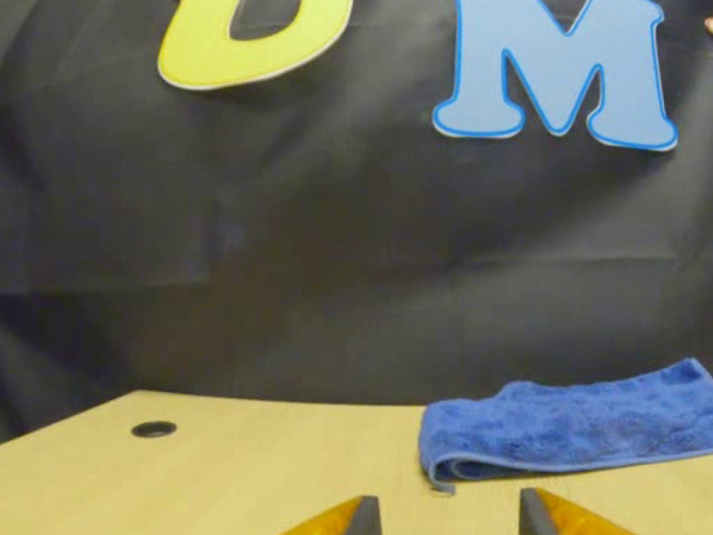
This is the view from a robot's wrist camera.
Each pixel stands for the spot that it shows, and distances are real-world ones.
how far apart the spot at pixel (568, 193) and the spot at pixel (146, 377)
Round it. Tell me briefly. Answer: Straight line: 70 cm.
At what distance from the camera does the spot at pixel (146, 377) appear? Round it. Tell me briefly. Answer: Close to 64 cm.
Give the depth of the spot at pixel (112, 32) relative to the camera. Round it. Answer in a sentence. Answer: The depth is 68 cm.
distance the spot at pixel (661, 220) and the spot at pixel (703, 107)
Round it. Tell me briefly. Answer: About 24 cm apart.
How far are the spot at pixel (112, 32) and the spot at pixel (311, 241) from each other? Round it. Tell me briefly. Answer: 69 cm
How far does the spot at pixel (703, 107) lie from the point of view of this shot? Round it. Tell me briefly. Answer: 49 cm.
